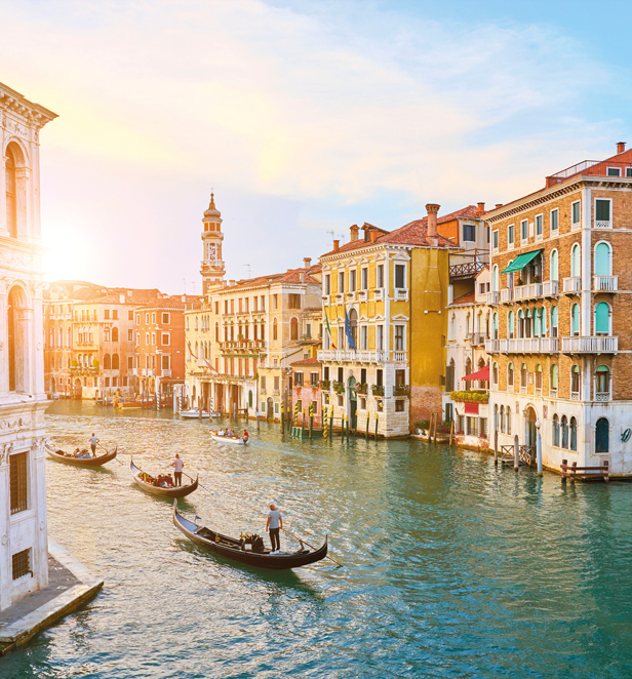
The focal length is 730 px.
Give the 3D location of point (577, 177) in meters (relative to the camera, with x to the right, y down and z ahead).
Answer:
(9.53, -5.89, 26.78)

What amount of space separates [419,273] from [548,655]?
2977 centimetres

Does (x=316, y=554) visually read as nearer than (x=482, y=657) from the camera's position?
No

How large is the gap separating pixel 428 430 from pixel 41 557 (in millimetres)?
28013

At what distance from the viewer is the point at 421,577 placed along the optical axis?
57.0 feet

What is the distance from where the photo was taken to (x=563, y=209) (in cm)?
2834

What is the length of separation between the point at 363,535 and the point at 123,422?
37795 millimetres

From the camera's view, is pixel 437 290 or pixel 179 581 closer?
pixel 179 581

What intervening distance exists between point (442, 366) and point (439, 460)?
29.8ft

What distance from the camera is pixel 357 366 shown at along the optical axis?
43.5m

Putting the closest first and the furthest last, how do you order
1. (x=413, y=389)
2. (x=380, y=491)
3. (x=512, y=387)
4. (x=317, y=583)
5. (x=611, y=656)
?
(x=611, y=656), (x=317, y=583), (x=380, y=491), (x=512, y=387), (x=413, y=389)

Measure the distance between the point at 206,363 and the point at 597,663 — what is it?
52.3 metres

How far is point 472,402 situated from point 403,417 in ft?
18.6

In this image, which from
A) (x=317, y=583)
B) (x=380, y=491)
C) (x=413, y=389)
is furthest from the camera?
(x=413, y=389)

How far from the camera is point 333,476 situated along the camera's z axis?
3034 centimetres

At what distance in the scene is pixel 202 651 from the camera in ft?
44.2

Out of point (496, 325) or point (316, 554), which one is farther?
point (496, 325)

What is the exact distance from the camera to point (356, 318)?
145 ft

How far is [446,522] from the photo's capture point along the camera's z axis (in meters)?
22.3

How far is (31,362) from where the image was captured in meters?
14.0

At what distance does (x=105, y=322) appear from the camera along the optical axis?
254 ft

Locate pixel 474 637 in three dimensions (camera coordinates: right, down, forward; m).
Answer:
(3.02, 5.69, 14.01)

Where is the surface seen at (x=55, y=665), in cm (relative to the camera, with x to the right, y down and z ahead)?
(-445, 557, 1255)
